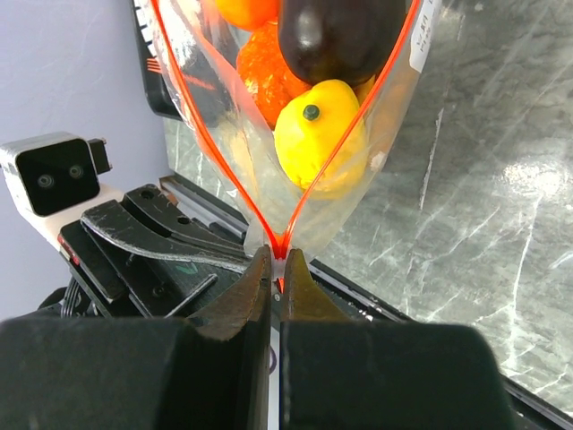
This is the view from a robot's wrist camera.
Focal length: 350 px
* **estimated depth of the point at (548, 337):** 24.4 centimeters
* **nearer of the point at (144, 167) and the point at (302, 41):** the point at (302, 41)
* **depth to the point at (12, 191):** 20.7 centimeters
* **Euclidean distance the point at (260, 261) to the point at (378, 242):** 23.0 centimeters
